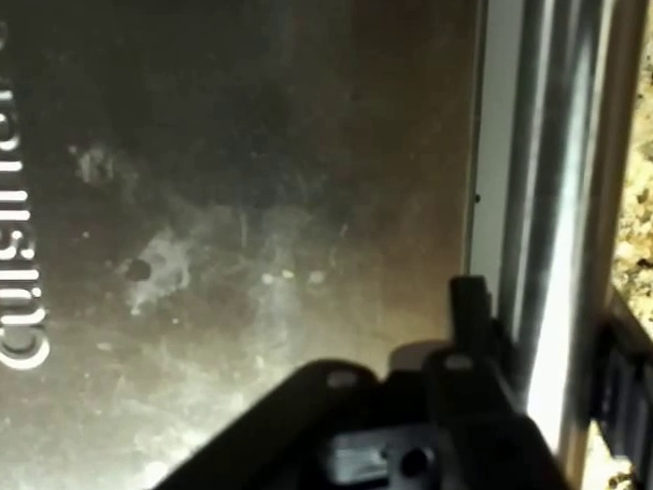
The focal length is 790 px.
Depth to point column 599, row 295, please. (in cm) Approximately 13.6 cm.
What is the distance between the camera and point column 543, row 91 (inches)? Approximately 4.9 in.
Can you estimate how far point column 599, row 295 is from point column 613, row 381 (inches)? Approximately 0.7 in.
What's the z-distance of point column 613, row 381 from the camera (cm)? Approximately 14.3 cm.
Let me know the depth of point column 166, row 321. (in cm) Approximately 19.6 cm.
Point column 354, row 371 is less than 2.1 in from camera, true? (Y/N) N.
